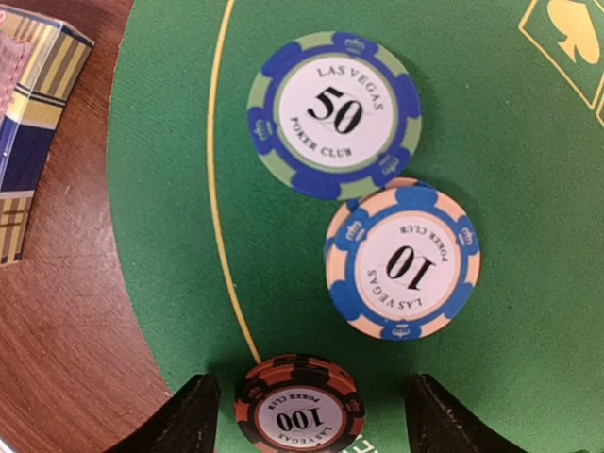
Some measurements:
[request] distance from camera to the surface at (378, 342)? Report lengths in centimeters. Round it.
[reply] 9 centimeters.
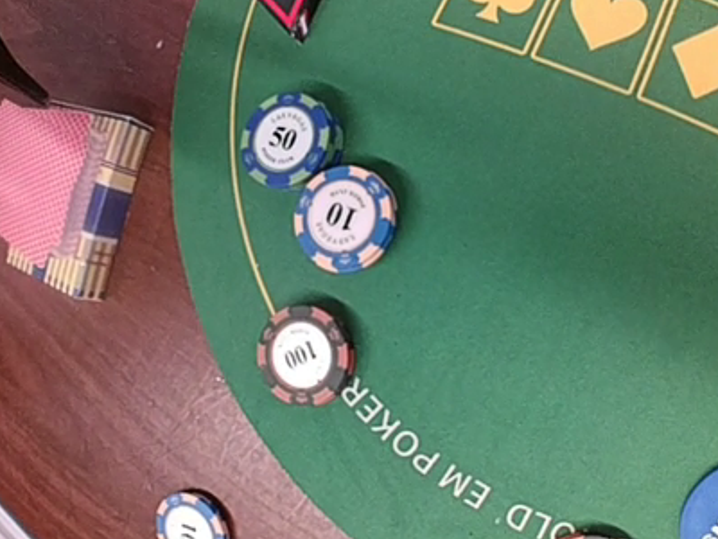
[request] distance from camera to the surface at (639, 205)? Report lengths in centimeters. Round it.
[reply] 21 centimeters.
